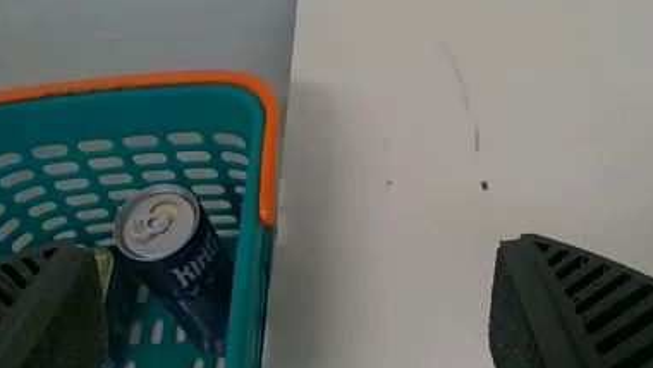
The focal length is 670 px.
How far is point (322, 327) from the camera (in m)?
0.373
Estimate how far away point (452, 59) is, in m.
0.467
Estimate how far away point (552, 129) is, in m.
0.424
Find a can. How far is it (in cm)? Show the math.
Pixel: (164, 233)
Edges: (153, 293), (218, 241)
Size in pixels = √((218 − 153)² + (293 − 241)²) = 83 px
Physical size ≈ 5.4 cm
Distance from the camera = focal length × physical size ÷ size in pixels = 670 × 5.4 ÷ 83 = 43.6 cm
